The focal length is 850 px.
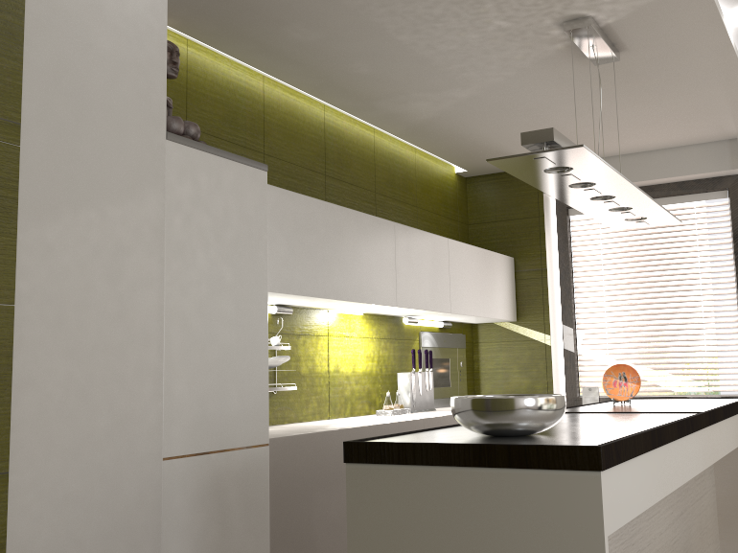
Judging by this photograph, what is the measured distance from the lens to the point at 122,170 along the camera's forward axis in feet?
8.29

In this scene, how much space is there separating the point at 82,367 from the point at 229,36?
164 cm

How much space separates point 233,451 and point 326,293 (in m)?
1.00

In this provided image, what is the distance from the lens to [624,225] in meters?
4.10

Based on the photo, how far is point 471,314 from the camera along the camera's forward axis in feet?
16.6

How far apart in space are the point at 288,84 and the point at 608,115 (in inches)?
69.3

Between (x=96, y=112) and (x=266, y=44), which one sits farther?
(x=266, y=44)

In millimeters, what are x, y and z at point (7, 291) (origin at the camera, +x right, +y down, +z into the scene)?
(-909, 38, 2156)

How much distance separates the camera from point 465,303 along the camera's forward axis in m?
4.98

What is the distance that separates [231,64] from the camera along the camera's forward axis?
3775 millimetres

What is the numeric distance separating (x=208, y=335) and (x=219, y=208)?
439 millimetres

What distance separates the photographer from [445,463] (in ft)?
6.69

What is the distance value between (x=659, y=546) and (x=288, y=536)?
1.39 m

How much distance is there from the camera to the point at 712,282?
530 cm

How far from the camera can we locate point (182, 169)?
9.05 feet

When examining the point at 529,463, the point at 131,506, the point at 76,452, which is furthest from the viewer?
the point at 131,506

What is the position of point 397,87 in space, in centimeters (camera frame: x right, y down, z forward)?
(14, -91, 407)

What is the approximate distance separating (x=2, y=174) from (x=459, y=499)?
1395 millimetres

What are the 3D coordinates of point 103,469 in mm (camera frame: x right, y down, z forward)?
(-737, 534, 2385)

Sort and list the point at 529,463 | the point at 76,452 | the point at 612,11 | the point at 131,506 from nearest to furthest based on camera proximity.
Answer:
the point at 529,463, the point at 76,452, the point at 131,506, the point at 612,11

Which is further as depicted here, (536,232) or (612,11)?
(536,232)

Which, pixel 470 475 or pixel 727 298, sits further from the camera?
pixel 727 298

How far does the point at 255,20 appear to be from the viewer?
3267mm
